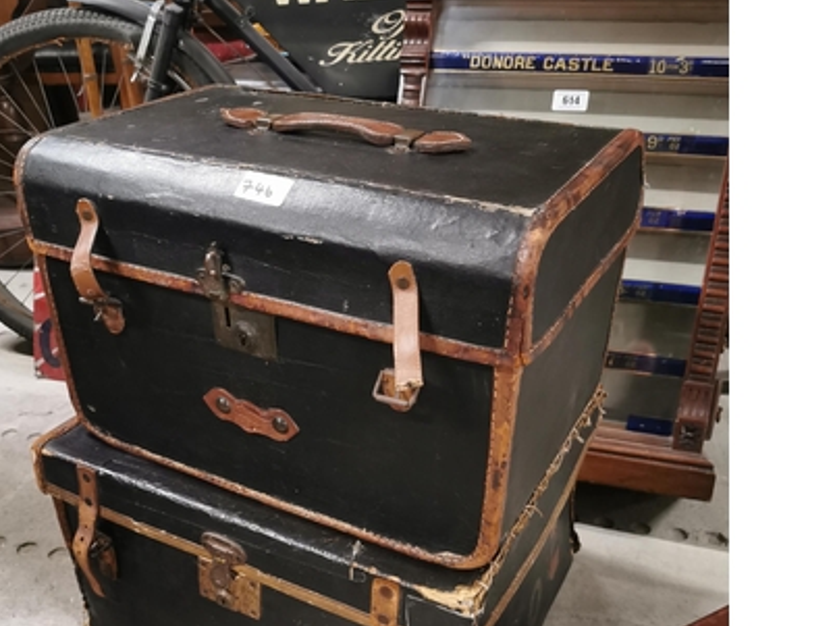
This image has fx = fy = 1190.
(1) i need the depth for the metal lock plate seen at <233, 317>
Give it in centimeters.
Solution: 106.7 cm
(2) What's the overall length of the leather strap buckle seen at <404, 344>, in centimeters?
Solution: 12.0 cm
